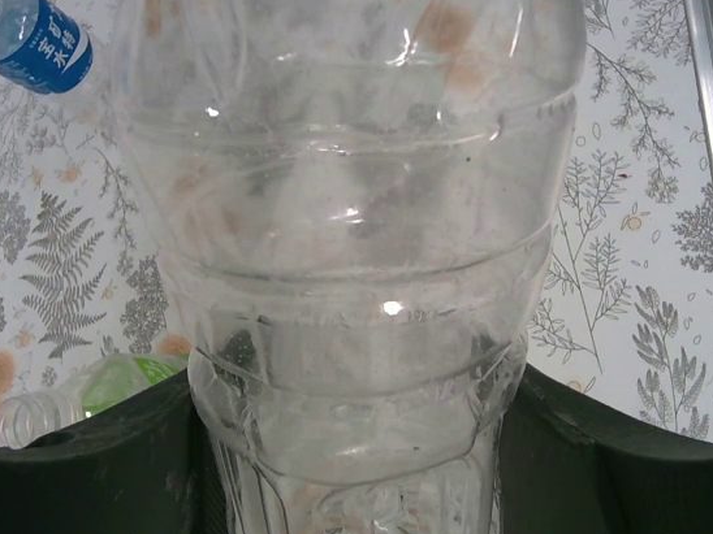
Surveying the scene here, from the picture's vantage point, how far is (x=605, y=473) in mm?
62

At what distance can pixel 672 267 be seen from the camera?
29.7cm

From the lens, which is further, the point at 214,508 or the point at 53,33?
the point at 53,33

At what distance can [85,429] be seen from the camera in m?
0.081

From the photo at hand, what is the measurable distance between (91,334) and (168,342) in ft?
0.265

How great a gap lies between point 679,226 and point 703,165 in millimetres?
39

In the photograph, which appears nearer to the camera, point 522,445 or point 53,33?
point 522,445

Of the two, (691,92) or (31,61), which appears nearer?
(691,92)

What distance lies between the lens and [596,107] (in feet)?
1.074

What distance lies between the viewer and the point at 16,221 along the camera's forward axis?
48.6cm

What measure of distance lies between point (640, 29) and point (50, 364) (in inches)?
20.59

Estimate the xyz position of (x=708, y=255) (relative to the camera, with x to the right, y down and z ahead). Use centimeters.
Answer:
(20.5, -0.7, 29.2)

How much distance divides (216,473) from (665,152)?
12.57 inches

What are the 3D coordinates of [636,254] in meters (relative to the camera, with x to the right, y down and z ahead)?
(0.170, -0.008, 0.305)

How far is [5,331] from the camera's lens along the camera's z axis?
1.532 ft

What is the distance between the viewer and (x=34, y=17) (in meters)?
0.347

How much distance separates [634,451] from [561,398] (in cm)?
2.9

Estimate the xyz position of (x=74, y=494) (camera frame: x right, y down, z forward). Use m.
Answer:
(-0.033, 0.026, 0.058)

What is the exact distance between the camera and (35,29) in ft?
1.137

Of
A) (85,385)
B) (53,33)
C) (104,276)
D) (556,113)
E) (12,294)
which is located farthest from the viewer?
(12,294)

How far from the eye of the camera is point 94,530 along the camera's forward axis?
6.3 centimetres

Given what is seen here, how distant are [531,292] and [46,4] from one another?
1.258 feet

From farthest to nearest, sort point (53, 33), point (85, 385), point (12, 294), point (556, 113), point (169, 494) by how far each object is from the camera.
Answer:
point (12, 294), point (53, 33), point (556, 113), point (85, 385), point (169, 494)
